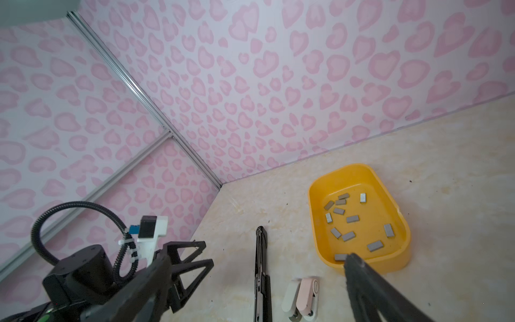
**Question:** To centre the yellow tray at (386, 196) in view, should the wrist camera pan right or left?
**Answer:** Right.

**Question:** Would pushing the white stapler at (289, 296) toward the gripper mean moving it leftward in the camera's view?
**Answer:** Yes.

